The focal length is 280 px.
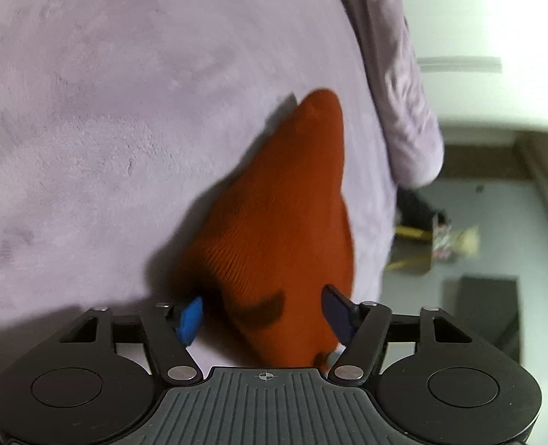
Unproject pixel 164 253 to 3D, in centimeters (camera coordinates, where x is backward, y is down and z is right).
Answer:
(-16.7, 2.0, -6.8)

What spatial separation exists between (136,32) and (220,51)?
8.4 centimetres

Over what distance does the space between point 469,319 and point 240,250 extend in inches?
86.35

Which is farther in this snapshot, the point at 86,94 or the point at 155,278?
the point at 155,278

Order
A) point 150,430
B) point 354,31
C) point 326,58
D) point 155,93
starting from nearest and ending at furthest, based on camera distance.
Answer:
point 150,430, point 155,93, point 326,58, point 354,31

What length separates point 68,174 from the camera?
110 mm

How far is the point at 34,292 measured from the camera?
94 mm

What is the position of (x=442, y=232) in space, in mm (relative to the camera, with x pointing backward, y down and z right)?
(-1904, 76, 1310)

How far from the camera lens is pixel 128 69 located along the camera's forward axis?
13.5cm

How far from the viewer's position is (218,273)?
6.07 inches

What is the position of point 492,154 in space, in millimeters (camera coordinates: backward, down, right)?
(-2741, -866, 2822)

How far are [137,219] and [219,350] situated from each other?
0.387 ft

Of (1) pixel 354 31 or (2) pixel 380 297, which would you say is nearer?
(1) pixel 354 31

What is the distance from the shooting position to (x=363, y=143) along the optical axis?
59.8cm

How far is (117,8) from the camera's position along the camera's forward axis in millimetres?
118

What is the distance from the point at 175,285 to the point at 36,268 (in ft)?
0.300

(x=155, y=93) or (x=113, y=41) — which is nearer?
(x=113, y=41)

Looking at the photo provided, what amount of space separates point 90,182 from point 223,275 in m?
0.090

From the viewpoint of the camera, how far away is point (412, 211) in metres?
2.213

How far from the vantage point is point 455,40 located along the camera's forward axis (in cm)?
133.3

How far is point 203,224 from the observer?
0.196 m

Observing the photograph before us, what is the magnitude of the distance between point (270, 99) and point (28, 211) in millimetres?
240

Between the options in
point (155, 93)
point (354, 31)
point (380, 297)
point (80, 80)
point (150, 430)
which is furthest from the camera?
point (380, 297)
